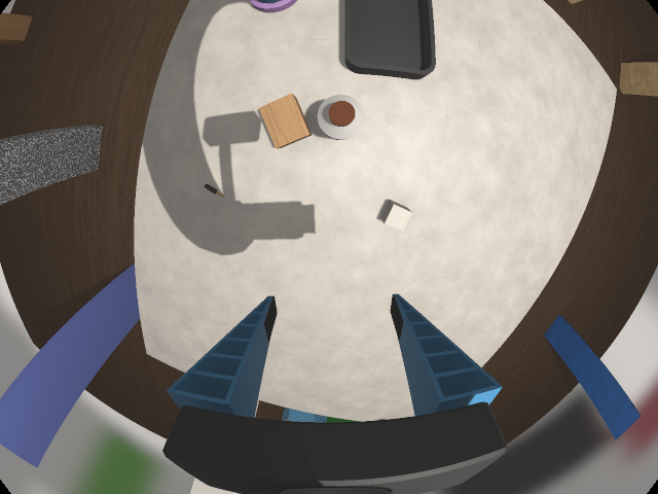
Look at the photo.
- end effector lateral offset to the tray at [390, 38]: Right 3.7 inches
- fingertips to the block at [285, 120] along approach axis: 9.1 inches
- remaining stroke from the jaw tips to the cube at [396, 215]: 9.3 inches
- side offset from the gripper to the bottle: Right 0.3 inches
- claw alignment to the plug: Left 8.3 inches, up 1.4 inches
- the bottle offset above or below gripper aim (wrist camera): Up 5.4 inches
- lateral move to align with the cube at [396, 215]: Right 4.1 inches
